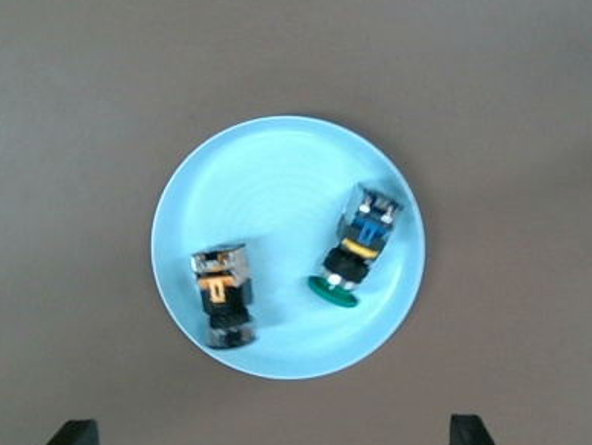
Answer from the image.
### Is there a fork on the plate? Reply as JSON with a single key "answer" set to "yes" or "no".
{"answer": "no"}

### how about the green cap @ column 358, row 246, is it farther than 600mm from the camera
No

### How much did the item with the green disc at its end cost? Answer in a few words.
Can't tell from the photo

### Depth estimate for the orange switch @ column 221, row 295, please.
388mm

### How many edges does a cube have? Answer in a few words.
Twelve edges

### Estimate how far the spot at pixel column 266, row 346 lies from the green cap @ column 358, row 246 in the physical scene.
110mm

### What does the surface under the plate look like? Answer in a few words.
Plain, greyish brown

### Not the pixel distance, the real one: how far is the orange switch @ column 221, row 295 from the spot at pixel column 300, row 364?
85mm

